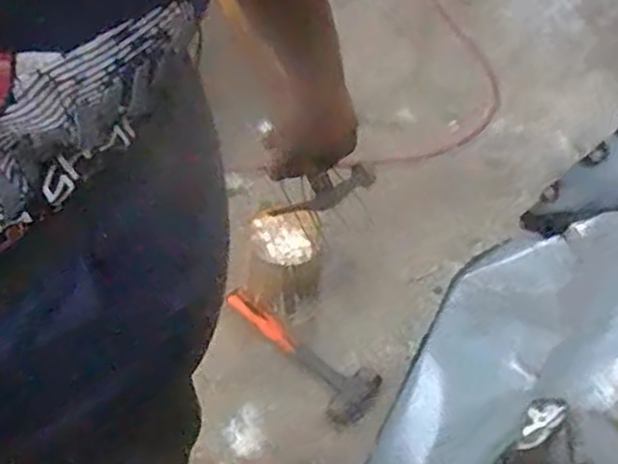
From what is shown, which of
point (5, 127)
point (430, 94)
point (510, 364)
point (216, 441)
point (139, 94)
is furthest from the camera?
point (430, 94)

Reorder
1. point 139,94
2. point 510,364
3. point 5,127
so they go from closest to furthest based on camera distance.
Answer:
point 5,127 → point 139,94 → point 510,364

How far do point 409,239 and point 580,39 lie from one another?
34.39 inches

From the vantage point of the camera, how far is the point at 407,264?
1635 millimetres

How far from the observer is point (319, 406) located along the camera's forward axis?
139.3cm

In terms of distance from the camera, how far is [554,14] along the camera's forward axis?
85.11 inches

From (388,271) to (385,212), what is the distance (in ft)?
0.563

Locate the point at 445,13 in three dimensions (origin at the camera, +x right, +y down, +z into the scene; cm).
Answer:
(38.3, -61.5, 209.8)

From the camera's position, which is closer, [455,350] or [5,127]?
[5,127]

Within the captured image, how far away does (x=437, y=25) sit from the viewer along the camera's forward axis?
2.180m

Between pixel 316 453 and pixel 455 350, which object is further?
pixel 316 453

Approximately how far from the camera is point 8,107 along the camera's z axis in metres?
0.262

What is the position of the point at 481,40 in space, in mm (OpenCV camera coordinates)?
(497, -555, 2165)

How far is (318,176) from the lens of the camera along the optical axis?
732 millimetres

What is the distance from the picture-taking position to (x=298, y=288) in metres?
1.523

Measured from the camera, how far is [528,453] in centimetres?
43.0

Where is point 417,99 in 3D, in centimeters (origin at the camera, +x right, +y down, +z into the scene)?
(27.9, -34.2, 191.7)

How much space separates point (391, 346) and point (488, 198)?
441 millimetres

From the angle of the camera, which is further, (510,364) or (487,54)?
(487,54)

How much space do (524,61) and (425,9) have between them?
13.15 inches

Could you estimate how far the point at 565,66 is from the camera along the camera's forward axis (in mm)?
2074

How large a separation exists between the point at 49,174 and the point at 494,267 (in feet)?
1.399

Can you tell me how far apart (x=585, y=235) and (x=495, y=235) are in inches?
39.56
